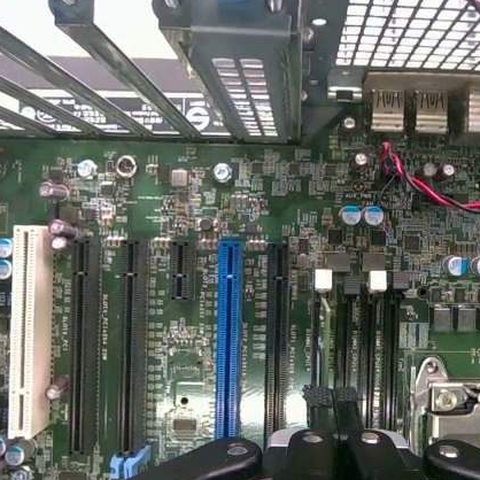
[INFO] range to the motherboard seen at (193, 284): 195 mm
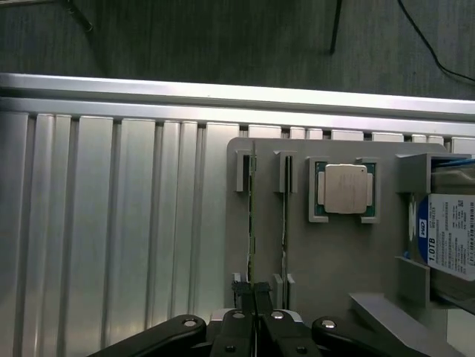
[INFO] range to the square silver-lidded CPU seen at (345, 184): 257 mm
